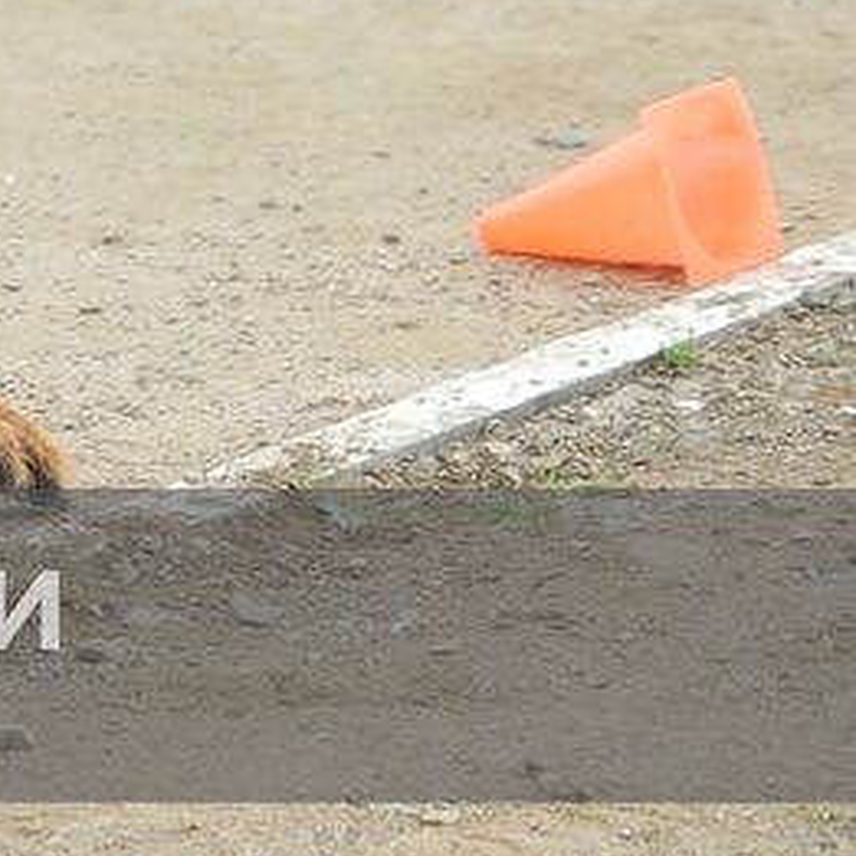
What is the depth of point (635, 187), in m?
9.359
